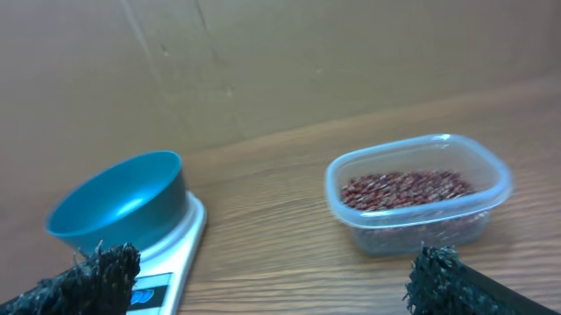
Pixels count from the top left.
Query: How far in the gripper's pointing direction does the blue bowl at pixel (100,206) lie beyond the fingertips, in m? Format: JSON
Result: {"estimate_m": 0.268}
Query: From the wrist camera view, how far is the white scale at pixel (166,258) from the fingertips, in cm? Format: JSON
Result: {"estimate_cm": 29.1}
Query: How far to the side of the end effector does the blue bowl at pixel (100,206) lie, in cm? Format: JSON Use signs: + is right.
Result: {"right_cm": -25.9}
